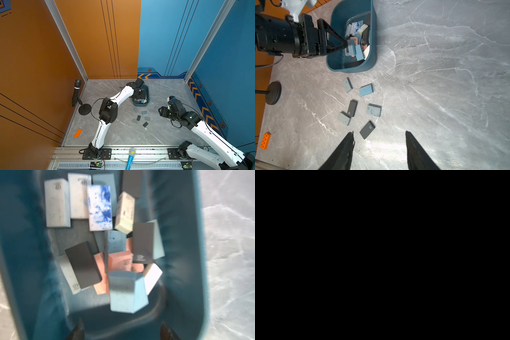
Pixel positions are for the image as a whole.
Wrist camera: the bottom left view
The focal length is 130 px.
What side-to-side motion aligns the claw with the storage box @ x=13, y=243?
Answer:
left by 8.3 cm
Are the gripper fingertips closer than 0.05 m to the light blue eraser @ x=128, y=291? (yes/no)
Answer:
yes
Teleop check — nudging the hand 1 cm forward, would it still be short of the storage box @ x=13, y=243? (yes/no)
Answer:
yes
